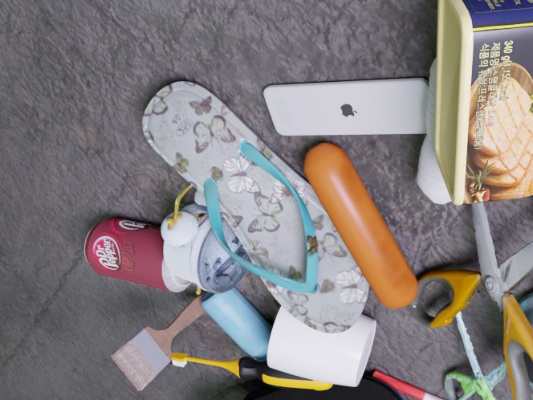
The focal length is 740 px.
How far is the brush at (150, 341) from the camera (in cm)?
76.5
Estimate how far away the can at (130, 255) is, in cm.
77.3
